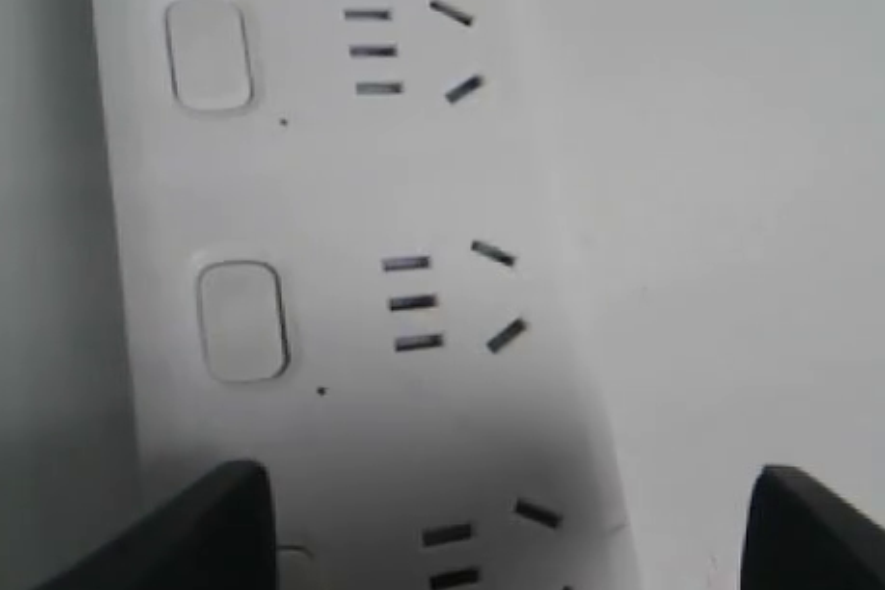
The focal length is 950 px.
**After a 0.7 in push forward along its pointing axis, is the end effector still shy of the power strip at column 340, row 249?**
yes

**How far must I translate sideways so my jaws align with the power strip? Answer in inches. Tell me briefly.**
Approximately 1.0 in to the left.

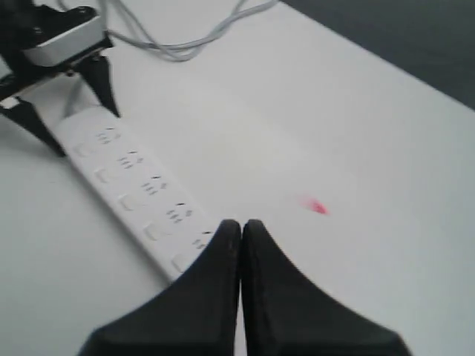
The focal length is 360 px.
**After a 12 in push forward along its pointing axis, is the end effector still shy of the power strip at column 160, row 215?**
no

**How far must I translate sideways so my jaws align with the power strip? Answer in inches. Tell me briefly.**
Approximately 3.1 in to the left.

